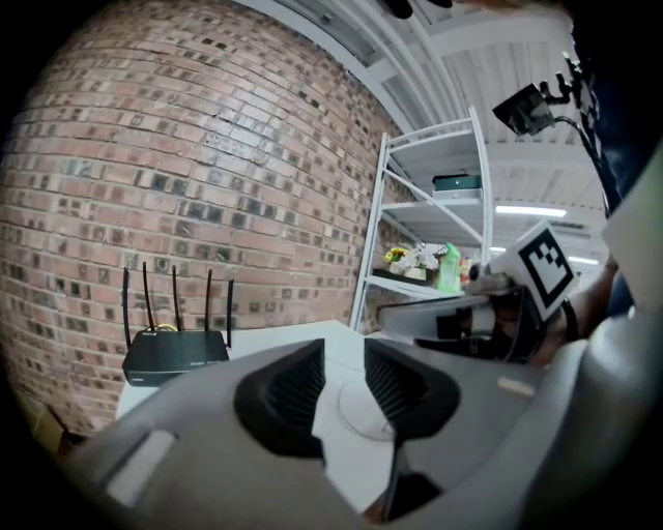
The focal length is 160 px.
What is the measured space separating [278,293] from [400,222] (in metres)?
0.889

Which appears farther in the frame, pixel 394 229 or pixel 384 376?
pixel 394 229

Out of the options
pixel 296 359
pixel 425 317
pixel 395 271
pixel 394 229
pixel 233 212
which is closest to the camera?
pixel 296 359

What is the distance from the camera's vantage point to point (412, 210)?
76.8cm

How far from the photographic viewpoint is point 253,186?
0.468m

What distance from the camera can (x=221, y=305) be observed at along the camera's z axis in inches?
17.60

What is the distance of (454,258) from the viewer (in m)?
0.609

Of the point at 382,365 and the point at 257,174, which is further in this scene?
the point at 257,174

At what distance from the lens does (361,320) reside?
0.957 meters

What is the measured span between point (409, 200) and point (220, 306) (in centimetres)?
148.1

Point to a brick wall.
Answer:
[155, 155]

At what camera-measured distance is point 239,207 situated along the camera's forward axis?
45.1 centimetres

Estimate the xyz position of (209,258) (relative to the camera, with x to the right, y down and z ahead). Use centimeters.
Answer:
(-40.0, -1.7, 41.1)

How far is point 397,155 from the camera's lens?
2.831 feet

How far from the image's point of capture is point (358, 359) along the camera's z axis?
471 millimetres

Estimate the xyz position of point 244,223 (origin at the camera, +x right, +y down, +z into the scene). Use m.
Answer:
(-0.309, -0.138, 0.472)

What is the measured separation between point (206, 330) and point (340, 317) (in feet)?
2.077

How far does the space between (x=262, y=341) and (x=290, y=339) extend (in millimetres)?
103
